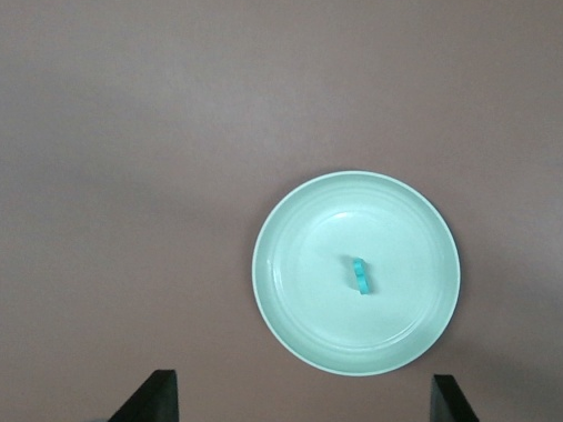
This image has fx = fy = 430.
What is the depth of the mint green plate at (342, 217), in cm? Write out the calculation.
True size ≈ 20.0 cm
Edges: (252, 273), (459, 273)
Apparent size = 459 - 252 = 207 px
Depth = focal length * true size / apparent size = 430 * 20.0 / 207 = 41.5 cm
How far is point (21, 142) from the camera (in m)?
0.471
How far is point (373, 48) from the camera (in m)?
0.421
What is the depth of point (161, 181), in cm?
45.8
